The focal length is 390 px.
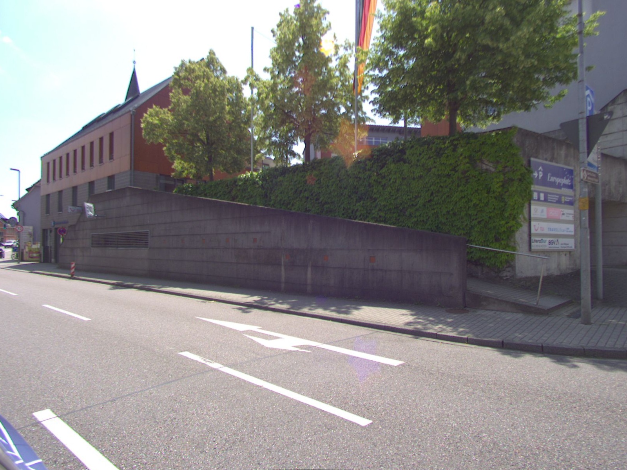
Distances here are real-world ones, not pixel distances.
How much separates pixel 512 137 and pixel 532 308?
440cm

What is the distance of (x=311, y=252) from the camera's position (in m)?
11.0

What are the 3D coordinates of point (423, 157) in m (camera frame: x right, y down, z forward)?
(3.11, -2.14, 11.07)

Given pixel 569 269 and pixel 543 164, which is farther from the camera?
pixel 569 269

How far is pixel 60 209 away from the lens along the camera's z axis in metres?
33.0

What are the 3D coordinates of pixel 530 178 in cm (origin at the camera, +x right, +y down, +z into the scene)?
(542, -136, 976)

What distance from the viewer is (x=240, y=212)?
13170 mm

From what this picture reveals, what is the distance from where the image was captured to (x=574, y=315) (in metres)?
7.44

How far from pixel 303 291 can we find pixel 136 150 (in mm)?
18030

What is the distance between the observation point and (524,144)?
32.3 feet

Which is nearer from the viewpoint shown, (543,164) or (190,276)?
(543,164)

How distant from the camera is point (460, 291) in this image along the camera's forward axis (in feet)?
27.0

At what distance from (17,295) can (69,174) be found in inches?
901

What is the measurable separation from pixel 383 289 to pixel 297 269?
287 cm

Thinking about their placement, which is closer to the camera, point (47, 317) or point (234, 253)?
point (47, 317)

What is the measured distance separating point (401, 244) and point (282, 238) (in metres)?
3.97

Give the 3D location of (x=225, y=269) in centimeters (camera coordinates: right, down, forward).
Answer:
(-306, 118, 1363)

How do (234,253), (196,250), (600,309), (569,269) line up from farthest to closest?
(196,250) > (234,253) > (569,269) > (600,309)

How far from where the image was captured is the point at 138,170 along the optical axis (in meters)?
24.2

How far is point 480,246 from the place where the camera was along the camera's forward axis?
9951mm

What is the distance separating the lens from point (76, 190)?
3072cm

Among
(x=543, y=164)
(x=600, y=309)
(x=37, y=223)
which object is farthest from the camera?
(x=37, y=223)

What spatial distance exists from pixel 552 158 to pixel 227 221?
1006 centimetres
